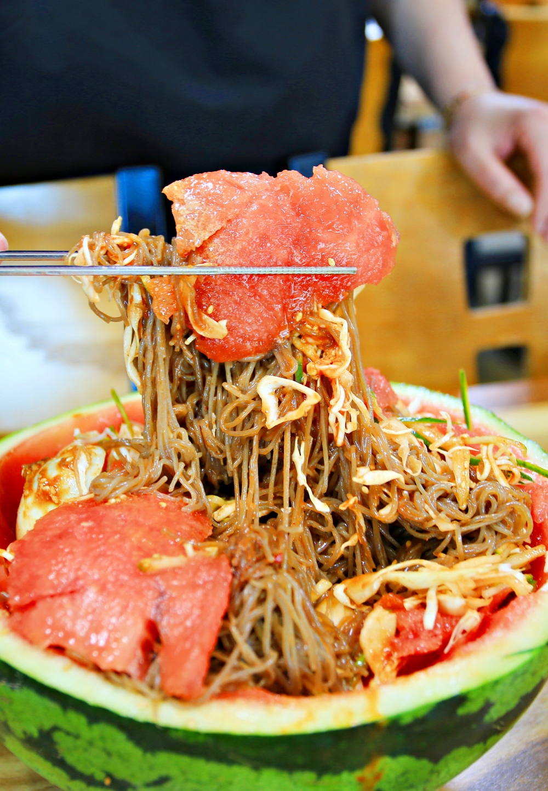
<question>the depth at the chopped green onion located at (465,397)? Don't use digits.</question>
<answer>Four hundred twelve millimetres.</answer>
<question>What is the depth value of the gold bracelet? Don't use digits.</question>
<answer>Seven hundred three millimetres.</answer>
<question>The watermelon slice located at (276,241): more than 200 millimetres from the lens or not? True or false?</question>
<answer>True.</answer>
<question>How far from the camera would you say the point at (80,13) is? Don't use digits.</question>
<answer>Five hundred seventy-two millimetres.</answer>
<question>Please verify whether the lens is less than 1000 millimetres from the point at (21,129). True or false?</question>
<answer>True.</answer>
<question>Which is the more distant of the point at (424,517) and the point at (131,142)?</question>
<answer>The point at (131,142).</answer>
